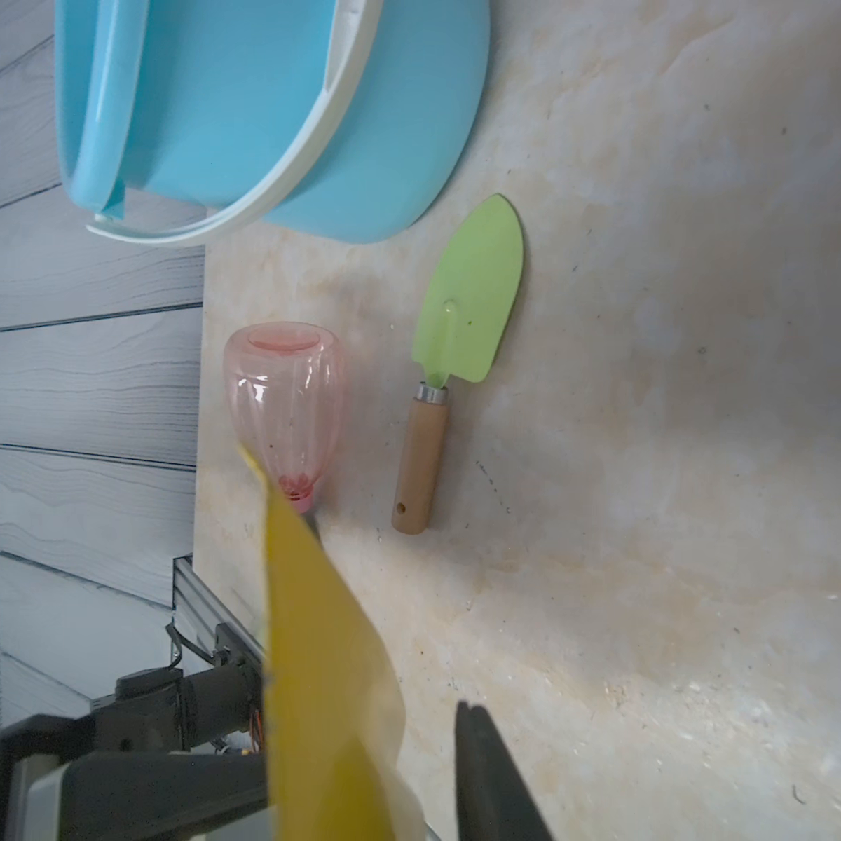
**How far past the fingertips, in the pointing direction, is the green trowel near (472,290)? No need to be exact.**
About 206 mm.

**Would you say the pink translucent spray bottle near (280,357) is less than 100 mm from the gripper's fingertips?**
No.

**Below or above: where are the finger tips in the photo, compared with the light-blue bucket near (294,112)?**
Below.

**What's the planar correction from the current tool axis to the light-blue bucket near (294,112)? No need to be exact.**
Left: 52 mm, up: 116 mm.

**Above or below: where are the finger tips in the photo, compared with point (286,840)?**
Above.

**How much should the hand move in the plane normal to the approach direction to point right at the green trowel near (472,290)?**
Right: 30 mm, up: 43 mm.

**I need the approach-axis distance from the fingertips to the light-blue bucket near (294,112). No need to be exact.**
About 171 mm.

